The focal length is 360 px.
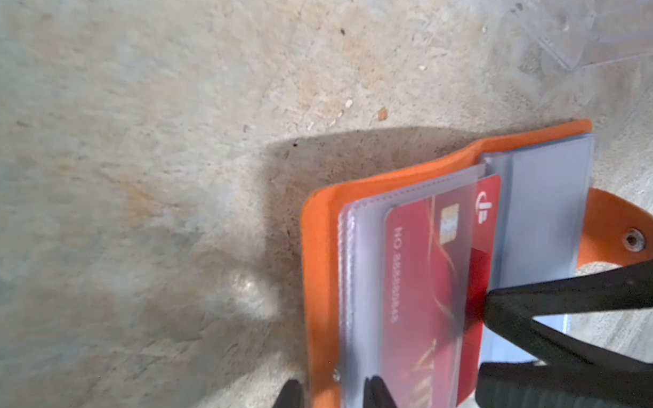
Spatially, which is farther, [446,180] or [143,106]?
[446,180]

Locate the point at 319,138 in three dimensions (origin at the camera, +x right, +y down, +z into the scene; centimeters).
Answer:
(-0.2, -1.7, 9.8)

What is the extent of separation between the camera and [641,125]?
0.595 ft

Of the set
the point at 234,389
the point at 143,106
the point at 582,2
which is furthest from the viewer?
the point at 582,2

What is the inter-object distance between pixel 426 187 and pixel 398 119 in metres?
0.02

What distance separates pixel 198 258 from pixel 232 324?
0.070ft

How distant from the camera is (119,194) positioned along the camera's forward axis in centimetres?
7.9

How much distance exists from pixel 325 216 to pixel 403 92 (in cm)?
4.3

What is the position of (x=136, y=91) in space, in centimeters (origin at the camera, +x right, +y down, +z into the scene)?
(-4.0, -2.2, 7.6)

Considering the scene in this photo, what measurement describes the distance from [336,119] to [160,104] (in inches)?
1.74

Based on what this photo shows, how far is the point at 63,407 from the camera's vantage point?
85 mm

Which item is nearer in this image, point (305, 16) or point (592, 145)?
point (305, 16)

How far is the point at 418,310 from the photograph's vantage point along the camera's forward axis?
0.387 ft

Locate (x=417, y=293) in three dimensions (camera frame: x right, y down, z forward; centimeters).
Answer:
(2.9, 2.7, 11.6)

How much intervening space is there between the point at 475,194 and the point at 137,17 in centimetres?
11.0

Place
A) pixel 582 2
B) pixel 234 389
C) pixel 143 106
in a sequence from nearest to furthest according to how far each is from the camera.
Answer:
pixel 143 106 < pixel 234 389 < pixel 582 2

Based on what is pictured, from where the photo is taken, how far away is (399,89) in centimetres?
10.6

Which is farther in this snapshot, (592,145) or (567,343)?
(592,145)

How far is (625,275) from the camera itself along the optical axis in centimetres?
11.5

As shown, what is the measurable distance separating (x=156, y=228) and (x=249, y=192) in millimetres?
23

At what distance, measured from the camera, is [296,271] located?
4.13 inches

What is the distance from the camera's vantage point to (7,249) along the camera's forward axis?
0.07 metres

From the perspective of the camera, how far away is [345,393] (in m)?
0.11
